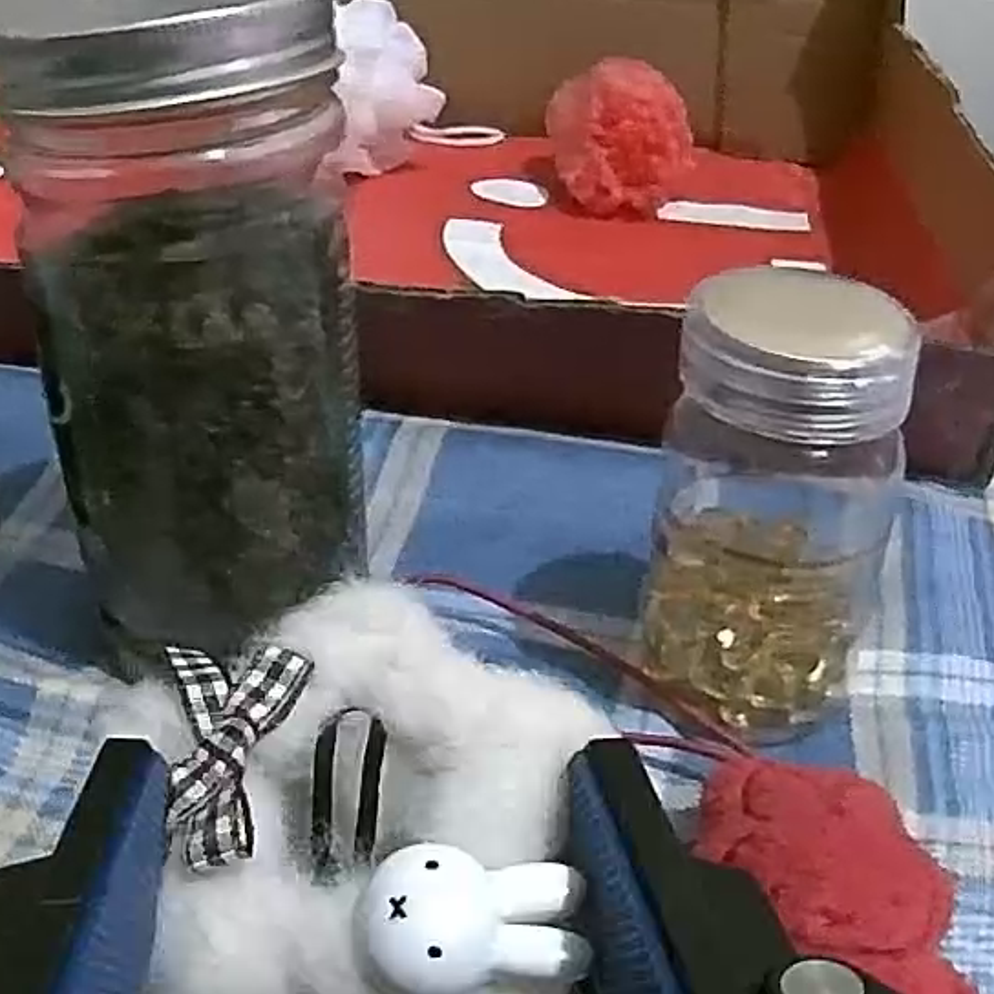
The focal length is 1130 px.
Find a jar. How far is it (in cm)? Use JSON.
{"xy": [170, 121], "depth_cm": 15.3}
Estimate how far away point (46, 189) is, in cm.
16.4
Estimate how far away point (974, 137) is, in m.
0.273
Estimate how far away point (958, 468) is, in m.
0.260
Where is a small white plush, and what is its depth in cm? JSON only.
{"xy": [444, 919], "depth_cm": 9.9}
